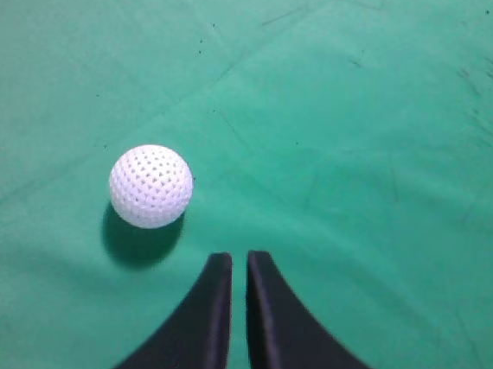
Calculate the tool-frame translation, excluding approach, that aligns the gripper with the white dimpled ball. Report lengths in inches. -> Left by 1.6 inches, then up by 0.1 inches.
Gripper needs to go left or right to reach the green table cloth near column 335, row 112? -> Right.
Looking through the gripper camera, what's the vertical distance between the gripper's aim line and the green table cloth? Report lengths in inches. -> Up by 0.7 inches.
In the direction the gripper is pointing, how far off is the white dimpled ball? Report lengths in inches. -> Around 3.0 inches.
